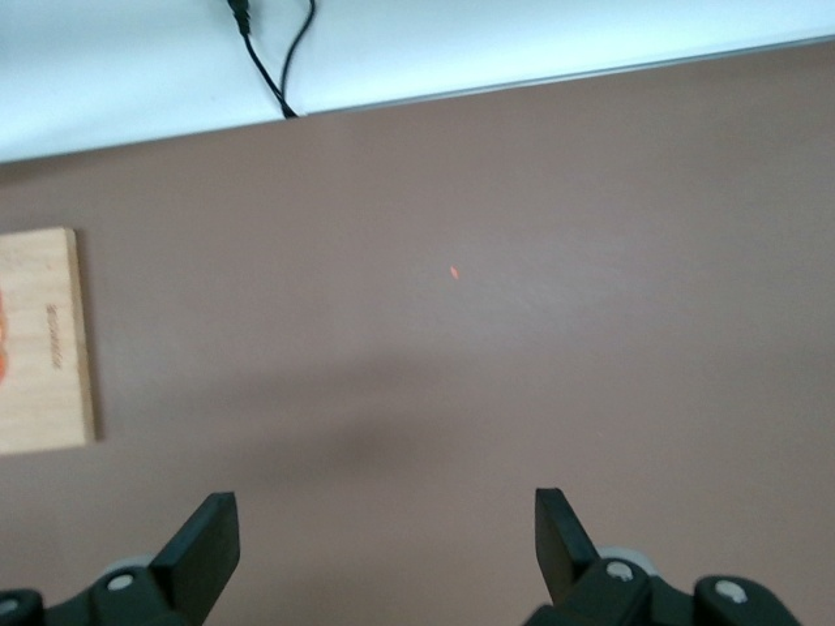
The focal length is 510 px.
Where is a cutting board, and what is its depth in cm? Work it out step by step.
Location: (45, 372)
Opposite edges: (46, 230), (46, 449)
Size in the image = 449 − 230 = 219 px
Physical size ≈ 24.0 cm
Distance from the camera = focal length × physical size / size in the image = 510 × 24.0 / 219 = 55.9 cm
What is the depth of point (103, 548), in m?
0.552
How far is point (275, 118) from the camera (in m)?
0.558
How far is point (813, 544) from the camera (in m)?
0.521
